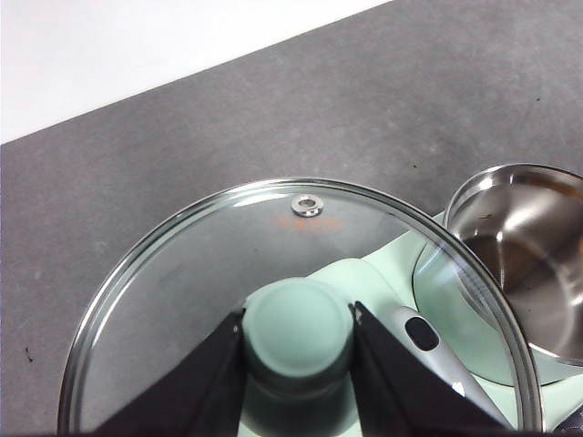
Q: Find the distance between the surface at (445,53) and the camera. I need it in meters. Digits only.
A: 0.624
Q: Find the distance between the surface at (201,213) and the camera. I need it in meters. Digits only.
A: 0.168
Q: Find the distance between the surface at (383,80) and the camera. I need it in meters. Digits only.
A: 0.591
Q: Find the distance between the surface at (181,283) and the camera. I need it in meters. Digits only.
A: 0.157
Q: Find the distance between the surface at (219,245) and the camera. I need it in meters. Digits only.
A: 0.166
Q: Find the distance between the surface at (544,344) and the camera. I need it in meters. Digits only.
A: 0.350
